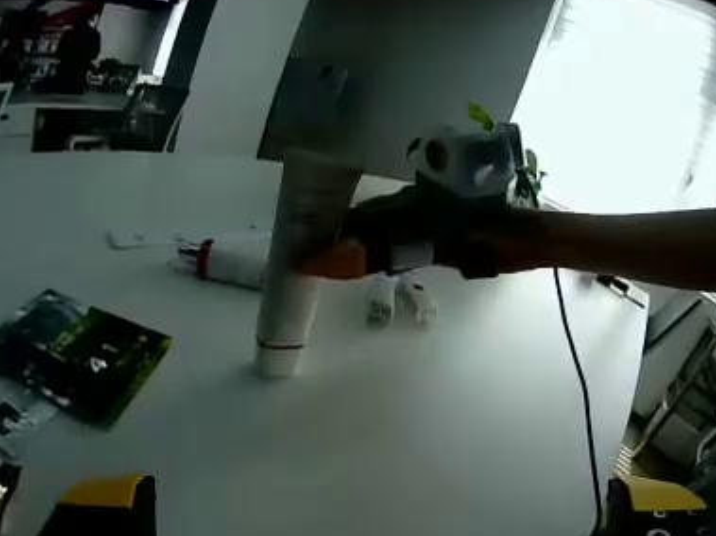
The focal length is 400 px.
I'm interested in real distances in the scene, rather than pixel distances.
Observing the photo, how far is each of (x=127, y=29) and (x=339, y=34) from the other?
336.5 centimetres

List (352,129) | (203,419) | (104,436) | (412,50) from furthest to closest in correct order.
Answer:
1. (352,129)
2. (412,50)
3. (203,419)
4. (104,436)

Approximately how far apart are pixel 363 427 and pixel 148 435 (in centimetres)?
16.7

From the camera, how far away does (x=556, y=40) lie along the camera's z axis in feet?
7.00

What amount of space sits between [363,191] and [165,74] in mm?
2518

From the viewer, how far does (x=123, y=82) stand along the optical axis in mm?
2920

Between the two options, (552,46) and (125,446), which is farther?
(552,46)

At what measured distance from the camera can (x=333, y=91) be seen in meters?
3.29

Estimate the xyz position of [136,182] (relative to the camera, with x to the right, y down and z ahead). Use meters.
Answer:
(-0.440, -0.178, 0.696)

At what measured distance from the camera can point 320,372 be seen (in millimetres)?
350

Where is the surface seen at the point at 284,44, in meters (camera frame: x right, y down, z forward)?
(-0.590, -1.741, 2.711)

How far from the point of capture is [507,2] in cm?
227.0

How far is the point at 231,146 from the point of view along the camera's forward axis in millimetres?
2870

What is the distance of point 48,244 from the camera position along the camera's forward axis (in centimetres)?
39.1

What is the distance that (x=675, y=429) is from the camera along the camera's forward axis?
4.910ft

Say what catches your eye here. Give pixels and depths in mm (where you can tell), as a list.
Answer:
- dark green packet (76, 353): 259 mm
- red band (203, 259)
- white tabletop (397, 493): 246 mm

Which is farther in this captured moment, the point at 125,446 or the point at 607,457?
the point at 607,457

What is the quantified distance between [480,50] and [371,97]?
1.00 metres
